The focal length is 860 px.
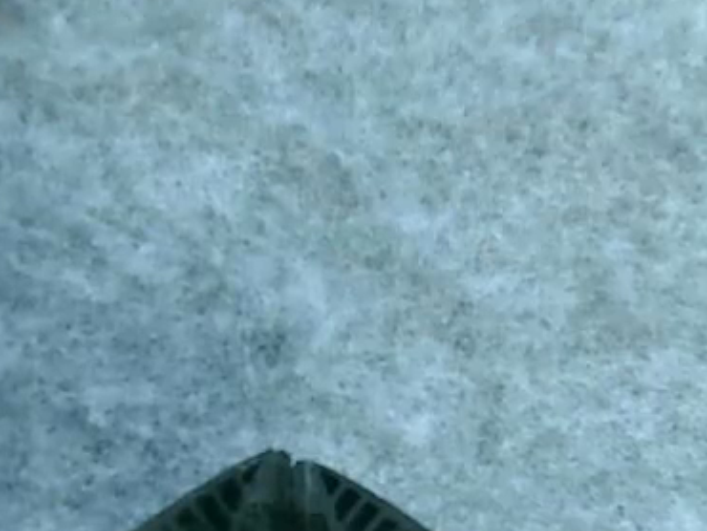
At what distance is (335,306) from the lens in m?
0.14

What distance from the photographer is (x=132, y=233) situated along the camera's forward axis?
13.5 centimetres

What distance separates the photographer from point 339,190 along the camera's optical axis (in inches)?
5.51

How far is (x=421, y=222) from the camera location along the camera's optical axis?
14.0cm

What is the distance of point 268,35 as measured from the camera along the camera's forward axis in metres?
0.14

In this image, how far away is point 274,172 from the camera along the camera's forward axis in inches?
5.49

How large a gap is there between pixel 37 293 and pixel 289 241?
0.130ft

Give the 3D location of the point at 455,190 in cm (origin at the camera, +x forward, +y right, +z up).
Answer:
(14.2, 1.7, 1.2)

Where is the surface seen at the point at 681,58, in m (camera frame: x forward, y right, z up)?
(0.149, 0.055, 0.035)

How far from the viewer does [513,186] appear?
143 millimetres

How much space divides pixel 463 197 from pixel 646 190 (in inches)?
1.22

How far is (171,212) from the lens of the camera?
0.448 ft

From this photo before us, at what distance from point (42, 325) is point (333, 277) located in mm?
45

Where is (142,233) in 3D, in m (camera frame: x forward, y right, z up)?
(0.136, -0.033, 0.005)

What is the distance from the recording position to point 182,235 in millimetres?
136

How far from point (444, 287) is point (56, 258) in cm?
6.1

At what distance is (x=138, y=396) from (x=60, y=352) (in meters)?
0.01
